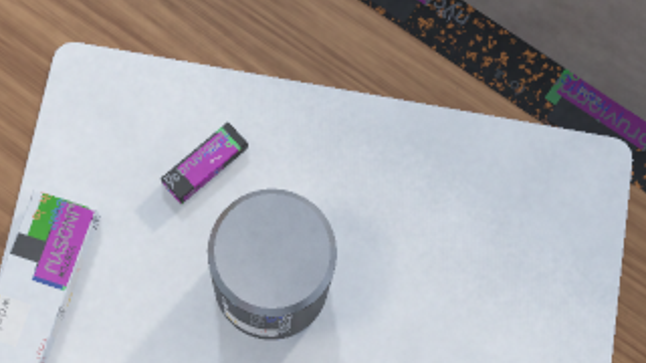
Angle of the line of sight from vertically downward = 14°
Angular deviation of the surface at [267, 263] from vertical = 90°
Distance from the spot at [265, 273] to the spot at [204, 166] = 135 millimeters
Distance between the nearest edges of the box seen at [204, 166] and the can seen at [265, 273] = 41 millimeters
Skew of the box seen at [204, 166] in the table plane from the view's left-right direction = 42°
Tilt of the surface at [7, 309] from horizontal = 0°
